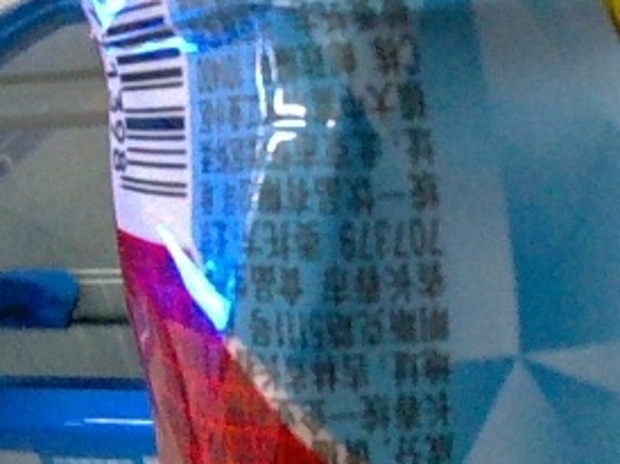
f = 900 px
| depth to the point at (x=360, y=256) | 5.9 cm |
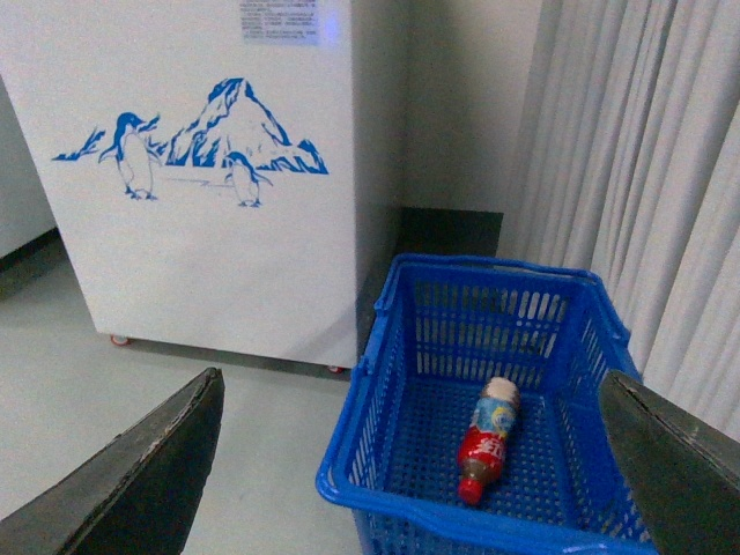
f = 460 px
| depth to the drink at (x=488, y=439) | 64.0 cm |
